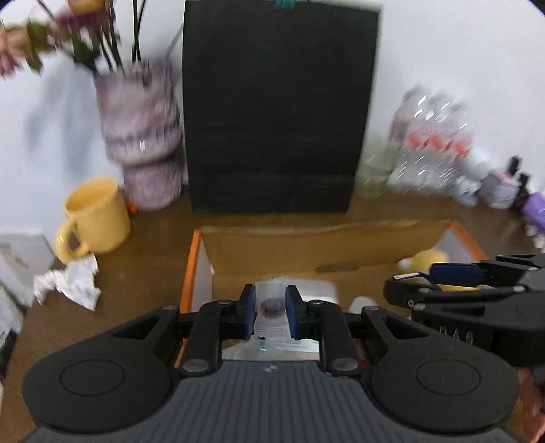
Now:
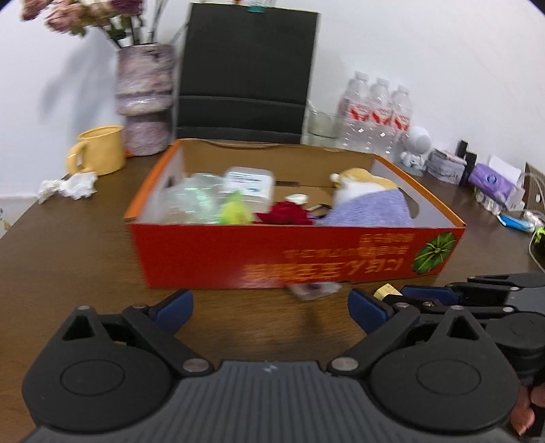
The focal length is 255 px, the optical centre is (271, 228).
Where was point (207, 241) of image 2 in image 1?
out of view
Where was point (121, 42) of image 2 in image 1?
[96, 65]
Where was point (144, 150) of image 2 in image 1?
[151, 203]
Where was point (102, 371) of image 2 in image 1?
on the gripper
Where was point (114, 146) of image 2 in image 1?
[112, 213]
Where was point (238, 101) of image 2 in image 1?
[270, 139]
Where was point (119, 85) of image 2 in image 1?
[105, 125]
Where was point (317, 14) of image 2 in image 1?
[376, 11]
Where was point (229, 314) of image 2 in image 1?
out of view
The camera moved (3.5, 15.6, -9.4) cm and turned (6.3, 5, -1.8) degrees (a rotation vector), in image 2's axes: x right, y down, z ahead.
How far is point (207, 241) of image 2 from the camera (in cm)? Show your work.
Match in image 1: out of view, so can't triangulate
Estimated depth ≈ 17.5 cm
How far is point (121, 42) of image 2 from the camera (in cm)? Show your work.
Match in image 1: (96, 65)
Lens distortion: too large to triangulate
Estimated depth ≈ 33.5 cm
